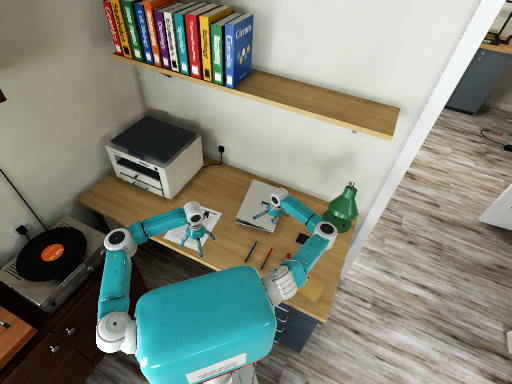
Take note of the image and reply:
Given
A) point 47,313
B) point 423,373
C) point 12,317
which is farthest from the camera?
point 423,373

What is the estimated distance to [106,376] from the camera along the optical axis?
175.4 centimetres

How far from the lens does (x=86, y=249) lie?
1.447 m

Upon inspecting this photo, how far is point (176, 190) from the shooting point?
1.764 m

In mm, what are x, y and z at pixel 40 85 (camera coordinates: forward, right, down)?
(1327, -976, -482)

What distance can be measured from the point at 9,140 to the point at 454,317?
2897 mm

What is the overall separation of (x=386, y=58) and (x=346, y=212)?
25.45 inches

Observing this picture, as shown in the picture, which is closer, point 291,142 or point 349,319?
point 291,142

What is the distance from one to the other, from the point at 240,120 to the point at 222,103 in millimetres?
140

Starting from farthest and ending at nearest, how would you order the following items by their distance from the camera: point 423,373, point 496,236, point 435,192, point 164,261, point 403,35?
point 435,192 > point 496,236 > point 164,261 > point 423,373 > point 403,35

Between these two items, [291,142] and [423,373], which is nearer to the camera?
[291,142]

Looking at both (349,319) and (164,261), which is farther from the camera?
(164,261)

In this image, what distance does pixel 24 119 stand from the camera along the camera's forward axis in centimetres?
131.6

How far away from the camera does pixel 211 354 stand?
843 millimetres

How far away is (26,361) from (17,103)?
42.72 inches

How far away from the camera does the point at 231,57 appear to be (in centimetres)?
121.6

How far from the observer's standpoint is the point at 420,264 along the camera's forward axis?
241.9 cm

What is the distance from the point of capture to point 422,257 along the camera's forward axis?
2.467 meters

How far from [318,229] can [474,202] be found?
8.574ft

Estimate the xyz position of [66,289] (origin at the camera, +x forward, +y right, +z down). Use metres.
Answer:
(1.362, -0.881, 0.453)

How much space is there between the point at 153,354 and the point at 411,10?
1400 mm

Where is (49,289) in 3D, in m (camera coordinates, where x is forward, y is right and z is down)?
(1.299, -0.916, 0.432)

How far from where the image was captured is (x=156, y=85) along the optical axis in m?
1.826
